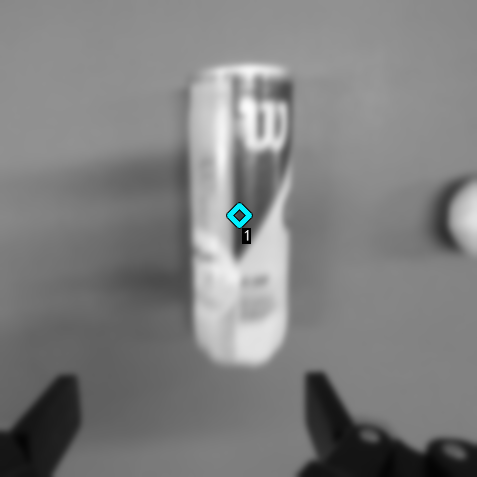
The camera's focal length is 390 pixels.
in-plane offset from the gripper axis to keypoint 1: right 2.7cm / up 6.5cm
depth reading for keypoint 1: 26.6cm
